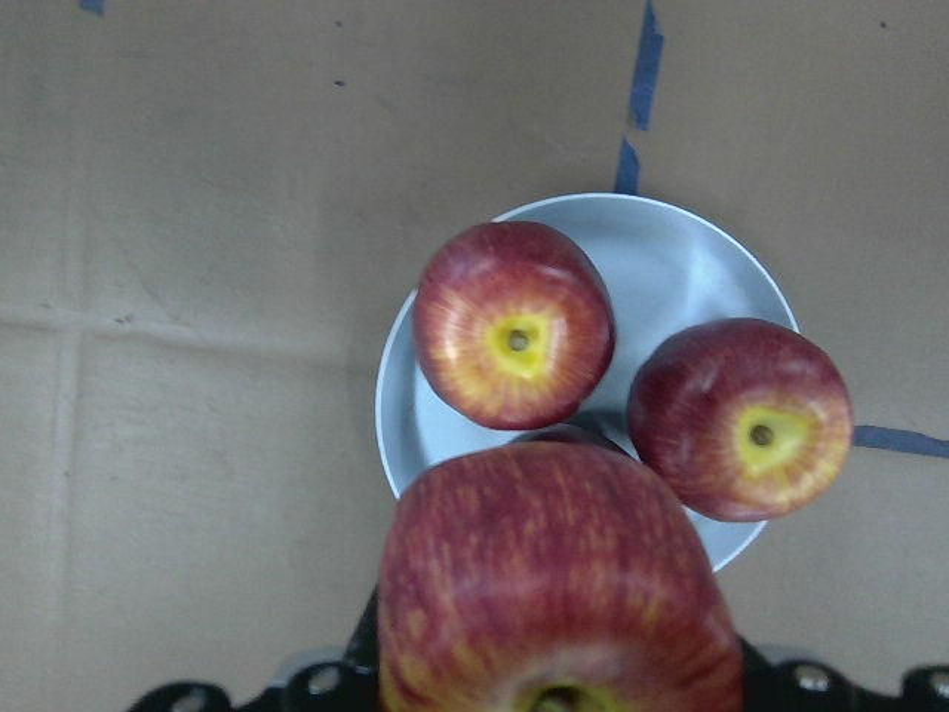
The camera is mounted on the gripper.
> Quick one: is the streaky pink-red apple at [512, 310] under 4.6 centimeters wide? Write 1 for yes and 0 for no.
0
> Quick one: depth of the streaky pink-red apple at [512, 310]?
Around 23.2 centimeters.
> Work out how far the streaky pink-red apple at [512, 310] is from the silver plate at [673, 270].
Around 9.7 centimeters.
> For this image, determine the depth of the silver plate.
Around 29.3 centimeters.
